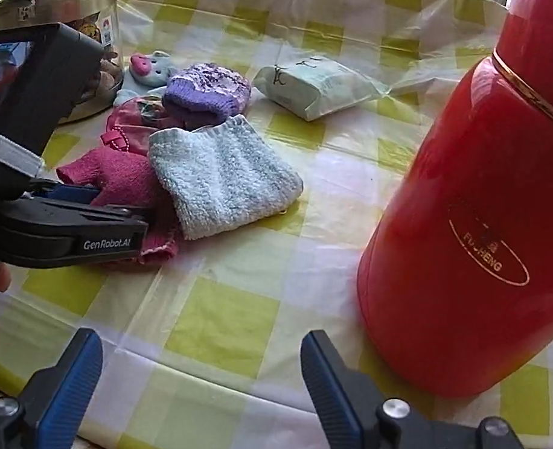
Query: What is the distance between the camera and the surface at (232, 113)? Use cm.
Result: 32.8 cm
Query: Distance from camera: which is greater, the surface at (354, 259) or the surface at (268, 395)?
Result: the surface at (354, 259)
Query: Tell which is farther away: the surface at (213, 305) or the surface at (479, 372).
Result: the surface at (213, 305)
